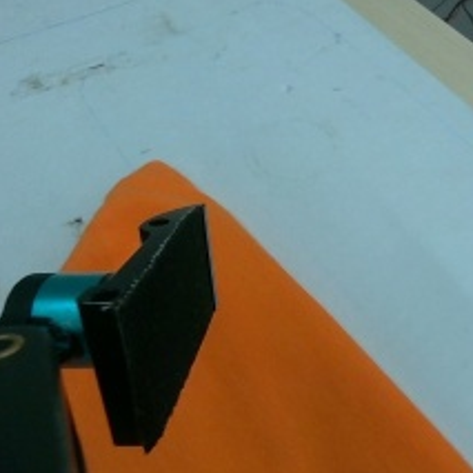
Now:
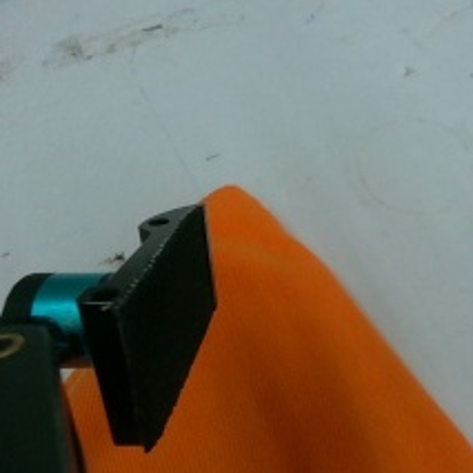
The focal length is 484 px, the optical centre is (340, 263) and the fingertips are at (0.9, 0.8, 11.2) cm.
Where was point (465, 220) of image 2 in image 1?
[329, 182]
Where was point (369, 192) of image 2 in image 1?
[260, 167]
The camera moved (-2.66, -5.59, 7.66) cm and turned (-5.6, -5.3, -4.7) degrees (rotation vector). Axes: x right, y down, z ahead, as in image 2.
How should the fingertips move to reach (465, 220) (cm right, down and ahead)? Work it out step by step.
Match in image 1: (329, 182)
Lens distortion: small
Without the rotation = (329, 182) rotated by (5.6, 5.3, 4.7) degrees = (383, 133)
Shift in y = 133 - 220 = -87 px
Pixels from centre = 133 - 263 = -130 px
Depth = (focal length × move down - pixels from centre × move ahead) / shift = (484 × (-5.59) - (-130) × 7.66) / (-87) = (-2705.56 - (-995.8)) / (-87) = -1709.76 / (-87) = 19.7 cm
Right of the camera = (x - centre x) × depth / focal length = (465 - 340) × 19.7 / 484 = 5.1 cm
Down from the camera = (y - centre y) × depth / focal length = (220 - 263) × 19.7 / 484 = -1.8 cm
Offset = (right, down, depth) - fingertips = (5.1, -1.8, 19.7) - (0.9, 0.8, 11.2) = (4.2, -2.6, 8.5) cm
Between the fingers? no
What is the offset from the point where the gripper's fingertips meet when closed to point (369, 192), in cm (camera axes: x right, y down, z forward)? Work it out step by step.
Match in image 1: (260, 167)
Lens distortion: small
Without the rotation = (260, 167) rotated by (5.6, 5.3, 4.7) degrees = (314, 113)
Shift in y = 113 - 192 = -79 px
Pixels from centre = 113 - 263 = -150 px
Depth = (focal length × move down - pixels from centre × move ahead) / shift = (484 × (-5.59) - (-150) × 7.66) / (-79) = (-2705.56 - (-1149)) / (-79) = -1556.56 / (-79) = 19.7 cm
Right of the camera = (x - centre x) × depth / focal length = (369 - 340) × 19.7 / 484 = 1.2 cm
Down from the camera = (y - centre y) × depth / focal length = (192 - 263) × 19.7 / 484 = -2.9 cm
Offset = (right, down, depth) - fingertips = (1.2, -2.9, 19.7) - (0.9, 0.8, 11.2) = (0.3, -3.7, 8.5) cm
Between the fingers? no
